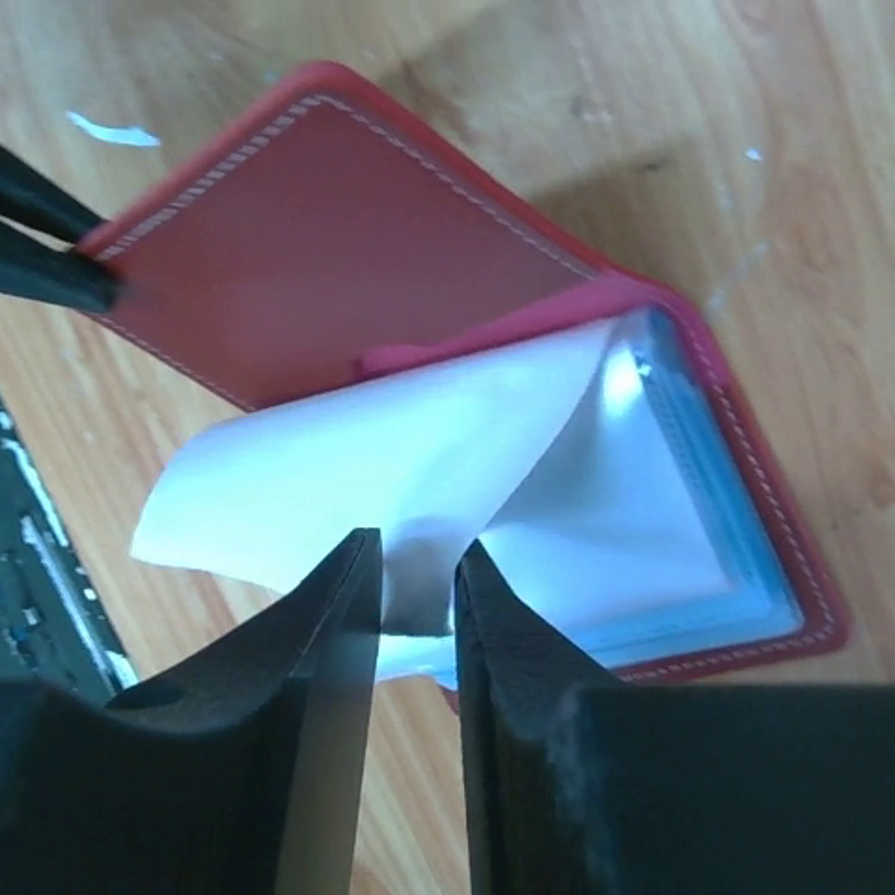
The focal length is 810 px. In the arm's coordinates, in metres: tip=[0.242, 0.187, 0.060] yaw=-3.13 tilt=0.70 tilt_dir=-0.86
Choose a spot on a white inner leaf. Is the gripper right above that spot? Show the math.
White inner leaf: at (278, 489)
Where the gripper would land: (509, 469)
Gap right in the picture ≈ -0.028 m
Gap up in the picture ≈ 0.007 m, after correcting for the viewing angle (in raw pixels, the point is below the landing spot)
Picture right, in the arm's axes = (cos(yaw), sin(yaw)) = (cos(-3.13), sin(-3.13)) = (-1.000, -0.012)
Picture up, in the arm's axes = (-sin(yaw), cos(yaw)) = (0.012, -1.000)
Move = gap right × picture right + gap up × picture up = -0.028 × (-1.000, -0.012) + 0.007 × (0.012, -1.000) = (0.028, -0.007) m
Goal = tip + move = (0.242, 0.187) + (0.028, -0.007) = (0.270, 0.180) m
Distance to move = √(0.028² + (-0.007)²) = 0.029 m
Lined up (within 0.02 m)? 0.029 ≥ 0.02, so no
